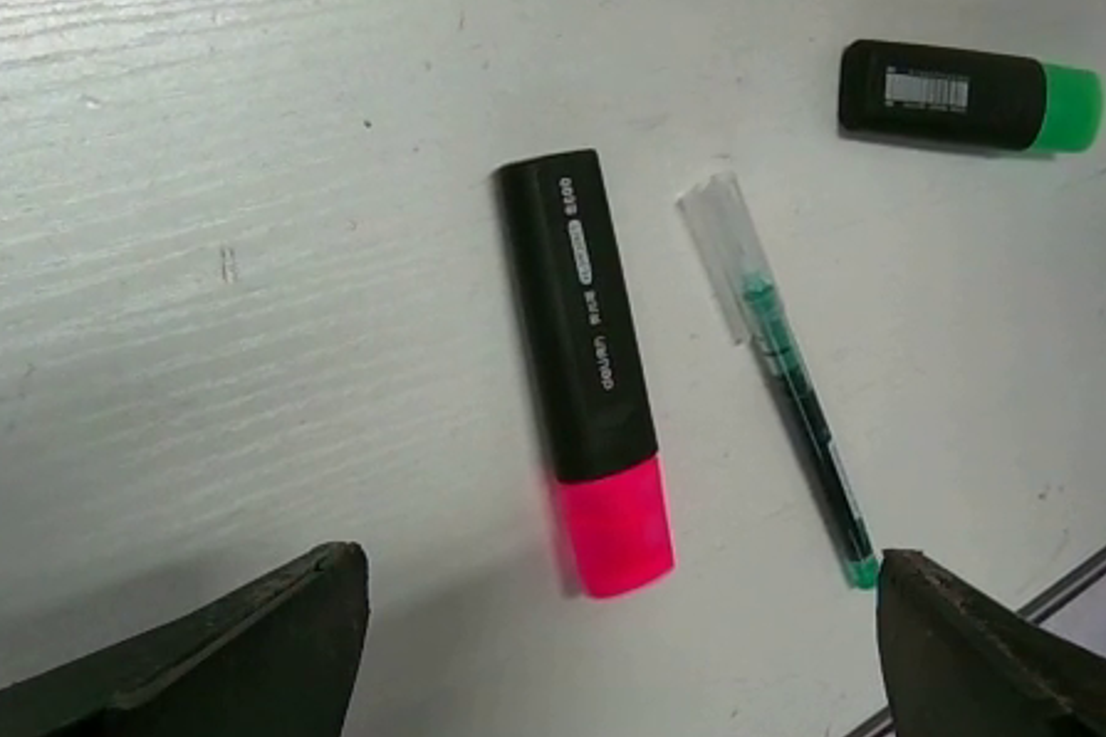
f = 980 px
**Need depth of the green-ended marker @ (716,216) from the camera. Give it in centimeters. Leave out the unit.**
24.3

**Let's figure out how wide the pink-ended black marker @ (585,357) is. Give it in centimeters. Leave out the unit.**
2.4

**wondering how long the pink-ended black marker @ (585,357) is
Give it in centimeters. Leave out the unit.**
10.3

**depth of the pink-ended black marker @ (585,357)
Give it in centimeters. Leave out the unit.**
22.0

